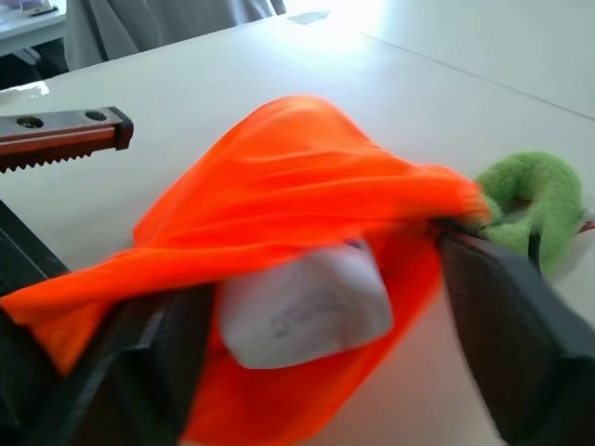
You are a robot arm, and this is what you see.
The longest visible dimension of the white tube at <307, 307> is 4.1 cm.
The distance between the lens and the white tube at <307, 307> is 8.1 cm.
